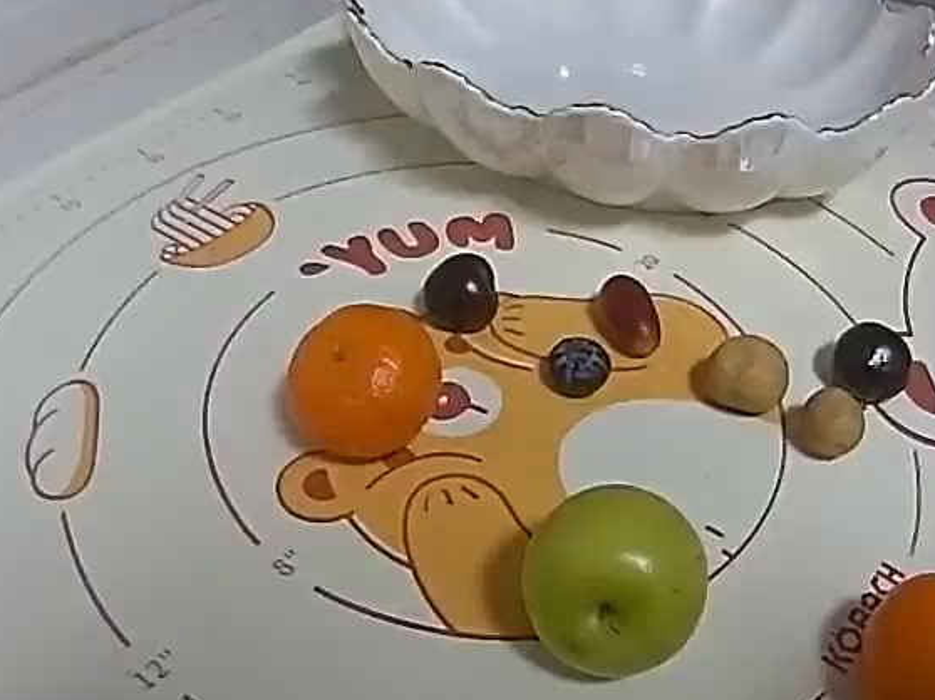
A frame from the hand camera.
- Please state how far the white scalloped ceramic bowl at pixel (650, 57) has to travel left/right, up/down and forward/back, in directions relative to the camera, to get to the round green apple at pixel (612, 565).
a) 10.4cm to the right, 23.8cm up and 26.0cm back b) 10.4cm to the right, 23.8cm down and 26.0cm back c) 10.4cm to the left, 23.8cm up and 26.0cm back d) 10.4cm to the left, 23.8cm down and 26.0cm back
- d) 10.4cm to the left, 23.8cm down and 26.0cm back
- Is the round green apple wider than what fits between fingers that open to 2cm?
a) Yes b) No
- a) Yes
